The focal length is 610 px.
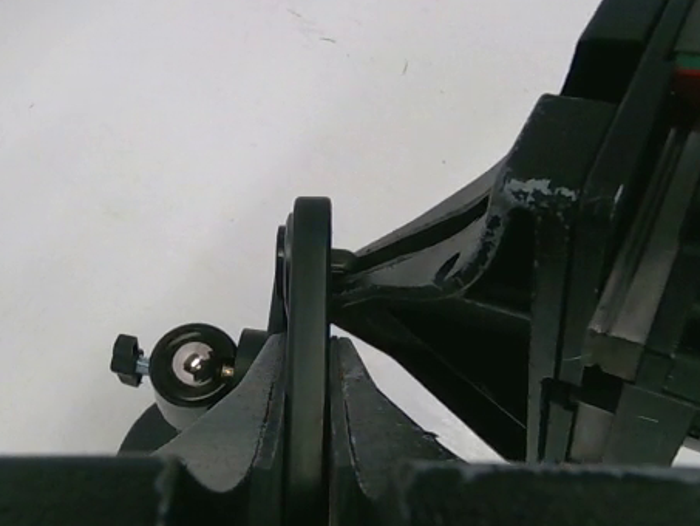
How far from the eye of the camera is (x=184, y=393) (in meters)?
0.192

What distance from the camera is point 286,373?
11.1cm

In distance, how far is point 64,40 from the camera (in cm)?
48.1

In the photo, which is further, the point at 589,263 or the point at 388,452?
the point at 589,263

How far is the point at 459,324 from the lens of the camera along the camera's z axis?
0.155 meters

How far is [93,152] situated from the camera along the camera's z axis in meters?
0.429

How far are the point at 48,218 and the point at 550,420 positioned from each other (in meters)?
0.374

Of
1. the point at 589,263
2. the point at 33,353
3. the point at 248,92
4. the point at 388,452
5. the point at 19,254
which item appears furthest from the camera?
the point at 248,92

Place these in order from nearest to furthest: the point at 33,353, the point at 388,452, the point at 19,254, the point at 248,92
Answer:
the point at 388,452, the point at 33,353, the point at 19,254, the point at 248,92

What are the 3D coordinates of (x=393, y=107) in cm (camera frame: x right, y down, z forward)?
(3.0, -11.1, 43.8)

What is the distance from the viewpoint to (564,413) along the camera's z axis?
132 millimetres

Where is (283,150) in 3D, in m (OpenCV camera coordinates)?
(-0.047, -0.078, 0.424)

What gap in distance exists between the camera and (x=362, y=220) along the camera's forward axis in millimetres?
397

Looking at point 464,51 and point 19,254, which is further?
point 464,51

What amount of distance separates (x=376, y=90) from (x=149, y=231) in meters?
0.191

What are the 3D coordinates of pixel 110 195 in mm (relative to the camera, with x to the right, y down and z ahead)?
(-166, -47, 412)

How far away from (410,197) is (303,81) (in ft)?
0.417

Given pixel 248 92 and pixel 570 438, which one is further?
pixel 248 92

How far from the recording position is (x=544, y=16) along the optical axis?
473mm

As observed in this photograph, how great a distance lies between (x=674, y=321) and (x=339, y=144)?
0.349 meters

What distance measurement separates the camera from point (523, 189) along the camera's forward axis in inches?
3.96

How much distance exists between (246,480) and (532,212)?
0.213 feet
